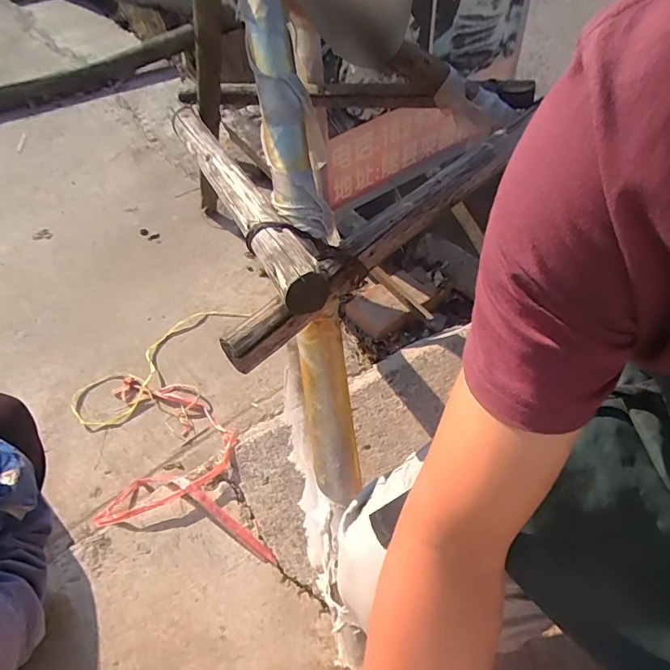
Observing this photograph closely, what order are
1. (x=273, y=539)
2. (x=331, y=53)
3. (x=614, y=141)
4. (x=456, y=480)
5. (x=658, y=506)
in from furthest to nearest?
(x=331, y=53) > (x=273, y=539) > (x=658, y=506) > (x=456, y=480) > (x=614, y=141)

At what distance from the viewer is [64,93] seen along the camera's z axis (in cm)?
173.9

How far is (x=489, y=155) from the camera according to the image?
64.9 cm

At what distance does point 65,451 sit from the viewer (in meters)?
0.843

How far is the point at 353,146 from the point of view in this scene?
1.045 m

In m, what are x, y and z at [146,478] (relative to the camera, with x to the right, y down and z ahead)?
(-0.332, 0.253, 0.802)

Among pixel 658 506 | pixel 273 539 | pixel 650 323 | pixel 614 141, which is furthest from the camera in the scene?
pixel 273 539

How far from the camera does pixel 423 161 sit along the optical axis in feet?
4.061

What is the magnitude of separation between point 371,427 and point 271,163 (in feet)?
1.484

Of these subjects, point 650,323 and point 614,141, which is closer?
point 614,141

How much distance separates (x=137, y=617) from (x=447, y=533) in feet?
1.804

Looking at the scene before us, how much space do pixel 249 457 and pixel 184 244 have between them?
0.685m

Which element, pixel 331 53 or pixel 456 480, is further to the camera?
pixel 331 53

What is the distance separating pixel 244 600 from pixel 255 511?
4.66 inches

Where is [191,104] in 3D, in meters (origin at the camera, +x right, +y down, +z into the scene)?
(-0.322, -0.515, 1.021)

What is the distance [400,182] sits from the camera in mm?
1242

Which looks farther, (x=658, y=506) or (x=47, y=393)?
(x=47, y=393)

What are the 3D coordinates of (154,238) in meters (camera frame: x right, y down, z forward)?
(-0.488, -0.261, 1.229)

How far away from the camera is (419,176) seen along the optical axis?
1.279 m

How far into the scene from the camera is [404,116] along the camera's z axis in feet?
3.543

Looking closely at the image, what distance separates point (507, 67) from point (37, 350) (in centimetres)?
135.4

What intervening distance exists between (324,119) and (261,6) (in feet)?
1.213

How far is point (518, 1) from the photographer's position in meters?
1.102
